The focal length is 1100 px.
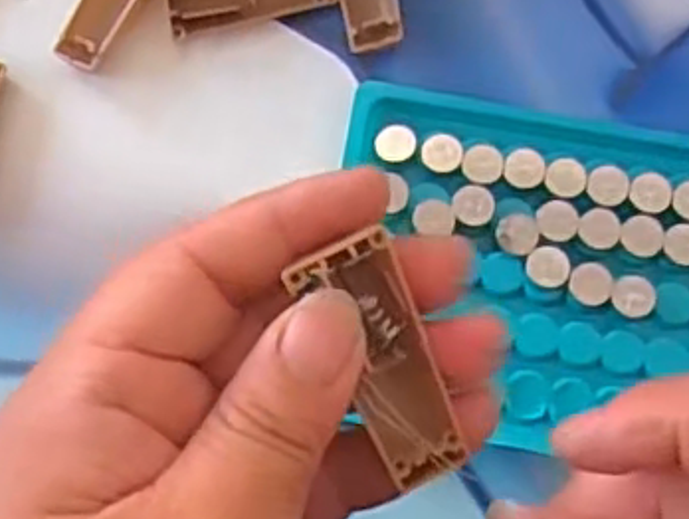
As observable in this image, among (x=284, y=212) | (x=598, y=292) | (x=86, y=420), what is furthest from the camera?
(x=598, y=292)

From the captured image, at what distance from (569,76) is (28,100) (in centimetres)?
15.6

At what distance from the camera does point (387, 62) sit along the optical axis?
320 mm

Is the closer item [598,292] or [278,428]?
[278,428]

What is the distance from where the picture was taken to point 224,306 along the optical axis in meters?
0.206

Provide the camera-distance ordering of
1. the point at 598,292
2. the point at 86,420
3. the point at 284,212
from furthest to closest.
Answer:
1. the point at 598,292
2. the point at 284,212
3. the point at 86,420

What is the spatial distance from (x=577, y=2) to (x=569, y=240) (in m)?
0.076

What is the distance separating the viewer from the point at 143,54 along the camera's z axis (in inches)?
12.58

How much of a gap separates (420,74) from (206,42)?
6.3 centimetres

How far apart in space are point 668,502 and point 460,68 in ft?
0.527

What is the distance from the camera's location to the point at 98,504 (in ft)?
0.598

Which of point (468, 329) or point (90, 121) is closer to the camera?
point (468, 329)

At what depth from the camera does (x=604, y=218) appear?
0.300m

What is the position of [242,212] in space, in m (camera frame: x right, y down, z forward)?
(-0.019, -0.009, 0.208)

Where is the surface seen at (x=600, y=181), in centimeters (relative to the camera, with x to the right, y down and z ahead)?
(7.0, -2.1, 30.2)

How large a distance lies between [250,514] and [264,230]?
5.3 cm

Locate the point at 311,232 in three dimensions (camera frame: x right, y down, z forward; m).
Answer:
(-0.006, -0.005, 0.211)

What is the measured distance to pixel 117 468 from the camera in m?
0.186

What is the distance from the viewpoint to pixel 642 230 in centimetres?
29.9

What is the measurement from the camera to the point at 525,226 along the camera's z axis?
301mm

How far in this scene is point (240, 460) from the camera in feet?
0.621

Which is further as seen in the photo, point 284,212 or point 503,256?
point 503,256

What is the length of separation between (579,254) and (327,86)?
0.278 ft
